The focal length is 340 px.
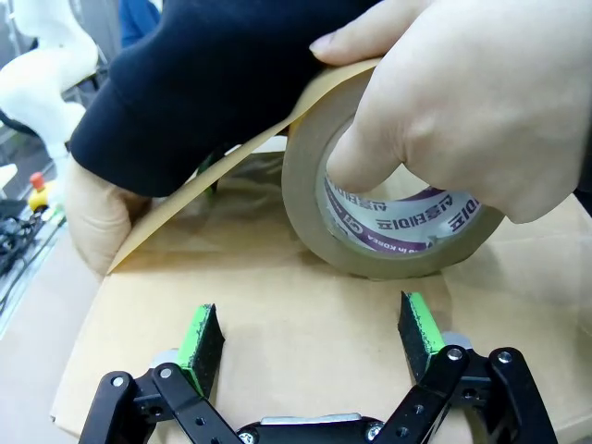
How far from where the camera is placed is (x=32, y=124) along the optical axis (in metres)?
0.464

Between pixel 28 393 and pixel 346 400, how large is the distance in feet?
1.017

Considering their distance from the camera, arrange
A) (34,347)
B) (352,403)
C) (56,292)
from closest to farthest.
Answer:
1. (352,403)
2. (34,347)
3. (56,292)

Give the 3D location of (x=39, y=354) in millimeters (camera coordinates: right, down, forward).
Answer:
(-263, 128, 254)

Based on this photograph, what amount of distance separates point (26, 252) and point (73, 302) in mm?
439

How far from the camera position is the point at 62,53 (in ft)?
1.550

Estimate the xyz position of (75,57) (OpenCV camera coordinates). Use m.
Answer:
(-0.442, -0.343, 0.505)

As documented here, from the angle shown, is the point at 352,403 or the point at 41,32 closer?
the point at 352,403

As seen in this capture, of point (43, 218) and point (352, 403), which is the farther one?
point (43, 218)

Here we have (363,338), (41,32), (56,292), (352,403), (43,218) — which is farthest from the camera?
(43,218)

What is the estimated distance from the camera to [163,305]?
6.12 inches

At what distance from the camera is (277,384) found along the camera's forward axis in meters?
0.123

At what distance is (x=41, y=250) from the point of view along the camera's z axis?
572 millimetres

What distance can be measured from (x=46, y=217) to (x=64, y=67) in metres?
0.319

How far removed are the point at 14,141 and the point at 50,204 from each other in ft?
8.802

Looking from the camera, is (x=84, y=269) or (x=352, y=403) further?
(x=84, y=269)

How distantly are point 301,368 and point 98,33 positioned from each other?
443.7 centimetres

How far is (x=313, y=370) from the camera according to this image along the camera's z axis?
0.127 metres

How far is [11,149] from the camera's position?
2192mm

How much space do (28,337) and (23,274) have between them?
0.378 meters

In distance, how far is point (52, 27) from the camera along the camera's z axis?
0.427 metres

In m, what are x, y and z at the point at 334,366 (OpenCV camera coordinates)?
(0.015, 0.055, 0.128)

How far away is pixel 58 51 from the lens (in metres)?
0.465
